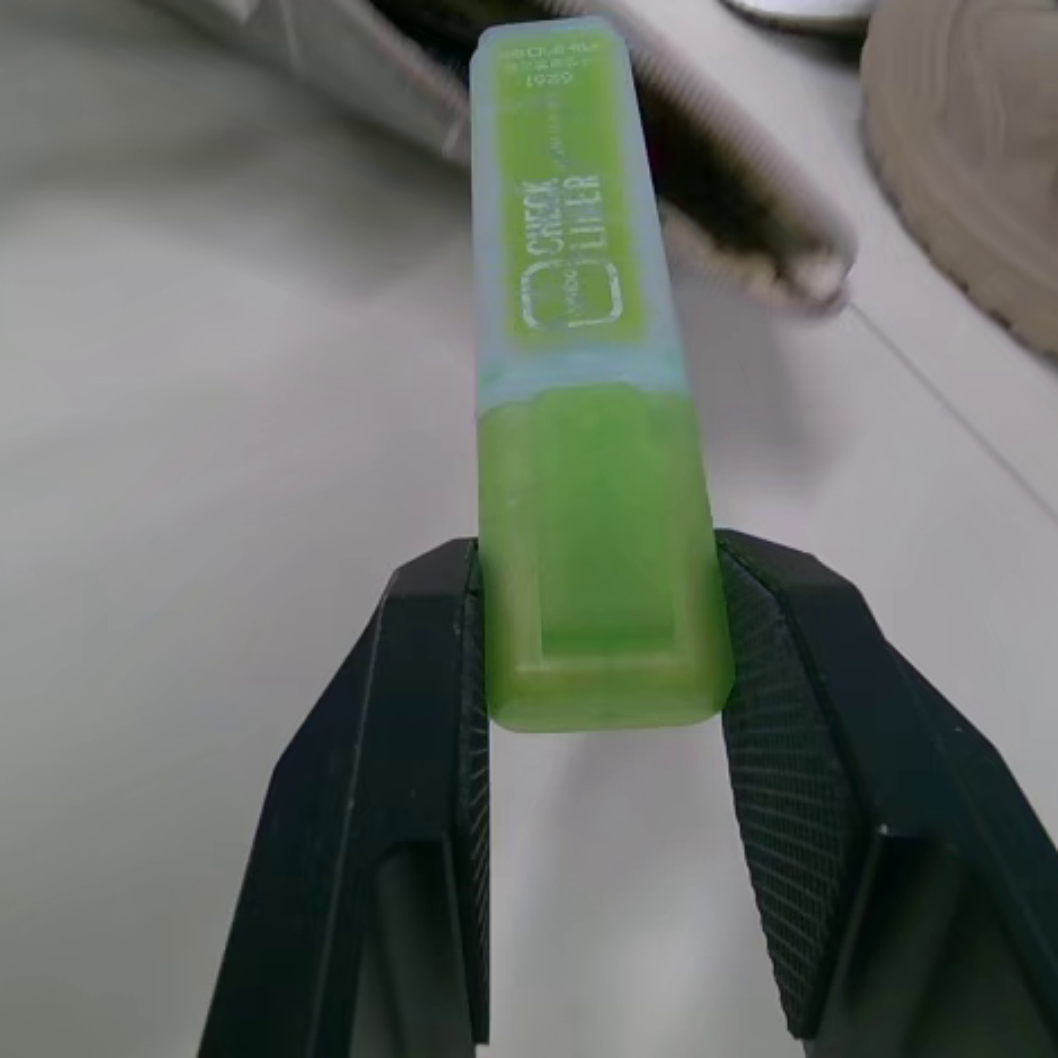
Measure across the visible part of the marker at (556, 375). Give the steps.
Actual size ~ 2.2 cm
Opposite edges: (478, 379), (681, 369)
Apparent size = sqrt((681 - 478)**2 + (379 - 369)**2) = 203 px
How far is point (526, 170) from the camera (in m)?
0.113
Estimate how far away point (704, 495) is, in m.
0.093
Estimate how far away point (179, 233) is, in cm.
20.0
